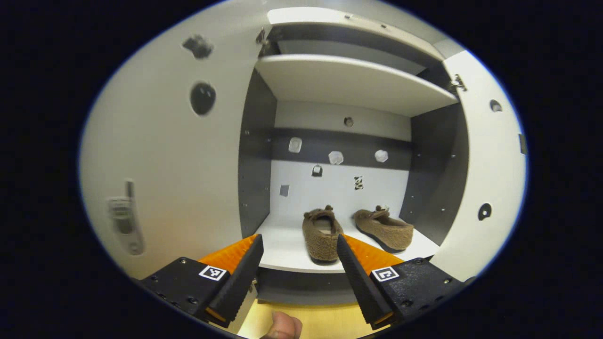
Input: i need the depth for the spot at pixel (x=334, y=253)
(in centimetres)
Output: The camera is 22.3 cm from the spot at pixel (x=334, y=253).
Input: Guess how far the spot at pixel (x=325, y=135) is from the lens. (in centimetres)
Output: About 44.4 cm from the camera.
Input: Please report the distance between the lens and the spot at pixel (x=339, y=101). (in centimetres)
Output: It's roughly 40.9 cm from the lens.
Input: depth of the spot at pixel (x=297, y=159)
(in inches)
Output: 18.2 in from the camera.
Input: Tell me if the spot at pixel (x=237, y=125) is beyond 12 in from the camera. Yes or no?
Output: No.
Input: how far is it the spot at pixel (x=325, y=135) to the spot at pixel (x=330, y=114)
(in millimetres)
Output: Estimated: 81 mm.
